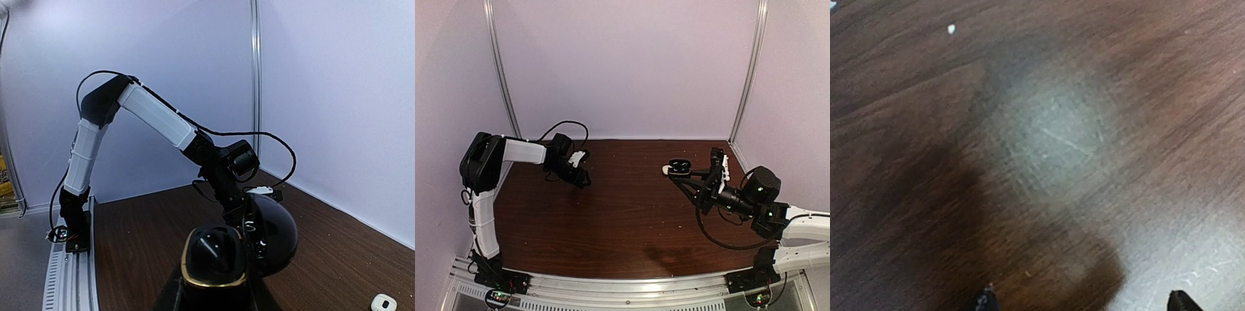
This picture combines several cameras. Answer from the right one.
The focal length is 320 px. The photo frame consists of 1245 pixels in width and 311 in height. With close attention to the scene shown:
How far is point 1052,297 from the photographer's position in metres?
0.105

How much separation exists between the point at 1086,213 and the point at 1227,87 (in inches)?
3.20

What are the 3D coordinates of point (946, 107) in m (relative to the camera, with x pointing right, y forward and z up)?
(-0.030, 0.104, 0.016)

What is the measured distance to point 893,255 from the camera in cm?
9.9

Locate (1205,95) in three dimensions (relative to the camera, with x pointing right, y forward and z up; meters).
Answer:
(0.067, 0.116, 0.024)

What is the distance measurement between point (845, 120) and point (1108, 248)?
102 mm

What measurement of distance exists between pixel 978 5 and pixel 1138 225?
0.098 meters

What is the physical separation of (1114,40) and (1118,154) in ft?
0.140

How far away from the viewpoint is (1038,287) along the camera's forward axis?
10.4 centimetres

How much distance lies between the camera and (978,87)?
0.346 feet

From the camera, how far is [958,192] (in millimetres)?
103

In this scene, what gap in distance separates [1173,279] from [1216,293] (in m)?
0.025

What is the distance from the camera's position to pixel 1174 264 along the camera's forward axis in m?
0.111

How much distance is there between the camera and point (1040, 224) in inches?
4.15

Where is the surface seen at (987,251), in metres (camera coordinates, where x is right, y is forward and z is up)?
(-0.017, 0.103, -0.031)

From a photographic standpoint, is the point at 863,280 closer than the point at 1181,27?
Yes

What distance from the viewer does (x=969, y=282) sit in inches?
3.99

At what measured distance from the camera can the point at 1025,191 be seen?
0.346 ft

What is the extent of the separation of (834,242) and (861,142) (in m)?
0.036
